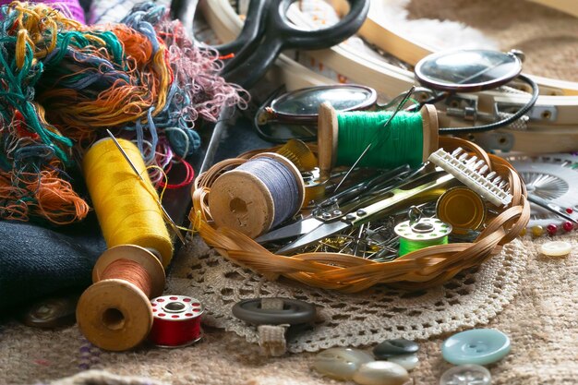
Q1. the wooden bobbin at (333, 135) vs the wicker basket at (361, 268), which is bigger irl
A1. wicker basket

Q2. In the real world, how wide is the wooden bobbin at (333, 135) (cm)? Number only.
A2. 2.9

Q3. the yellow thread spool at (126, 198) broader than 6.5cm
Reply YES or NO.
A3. NO.

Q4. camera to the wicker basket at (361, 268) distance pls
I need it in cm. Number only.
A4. 48.2

